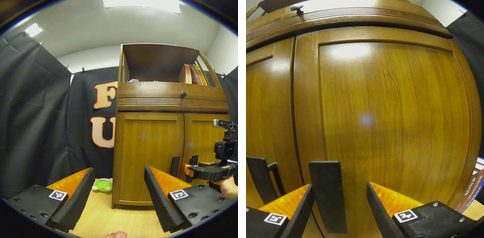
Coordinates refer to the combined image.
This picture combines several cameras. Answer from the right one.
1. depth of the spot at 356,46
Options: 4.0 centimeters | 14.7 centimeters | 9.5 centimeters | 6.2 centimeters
14.7 centimeters
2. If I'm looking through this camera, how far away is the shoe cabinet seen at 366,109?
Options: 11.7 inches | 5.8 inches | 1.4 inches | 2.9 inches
5.8 inches
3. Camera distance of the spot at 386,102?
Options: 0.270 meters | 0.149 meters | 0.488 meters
0.149 meters
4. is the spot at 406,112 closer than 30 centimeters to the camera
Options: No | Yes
Yes
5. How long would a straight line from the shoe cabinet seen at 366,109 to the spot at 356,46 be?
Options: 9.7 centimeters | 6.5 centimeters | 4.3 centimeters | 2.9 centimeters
9.7 centimeters
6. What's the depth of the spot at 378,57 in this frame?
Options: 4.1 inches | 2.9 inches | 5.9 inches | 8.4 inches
5.9 inches
